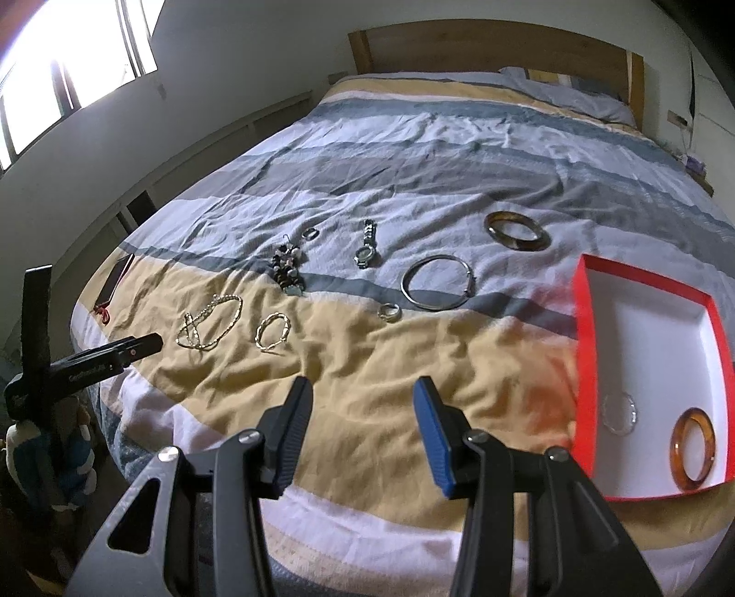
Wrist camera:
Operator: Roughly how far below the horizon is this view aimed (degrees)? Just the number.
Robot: 47
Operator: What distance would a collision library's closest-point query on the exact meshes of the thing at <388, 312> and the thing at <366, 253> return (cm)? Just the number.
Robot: 6.1
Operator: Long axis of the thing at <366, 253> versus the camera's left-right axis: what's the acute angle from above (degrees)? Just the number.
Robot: 81
